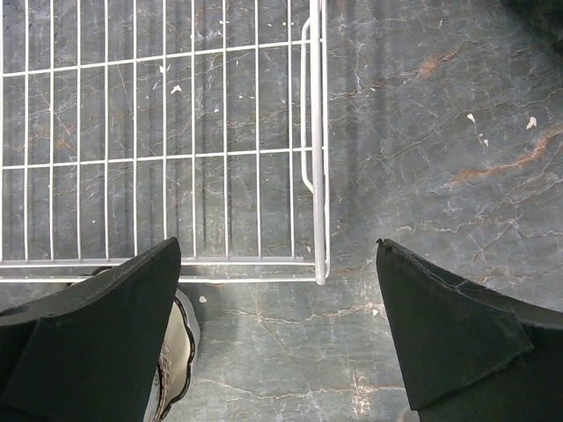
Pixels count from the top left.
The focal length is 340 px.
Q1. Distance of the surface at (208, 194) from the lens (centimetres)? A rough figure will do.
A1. 32cm.

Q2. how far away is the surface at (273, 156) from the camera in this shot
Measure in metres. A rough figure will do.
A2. 0.31m.

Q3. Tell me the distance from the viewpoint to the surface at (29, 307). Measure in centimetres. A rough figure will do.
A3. 8cm.

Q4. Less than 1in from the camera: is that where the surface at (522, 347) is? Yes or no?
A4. No.

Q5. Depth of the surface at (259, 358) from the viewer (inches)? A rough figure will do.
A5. 12in.

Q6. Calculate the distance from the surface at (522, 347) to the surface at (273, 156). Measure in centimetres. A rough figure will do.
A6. 27cm.

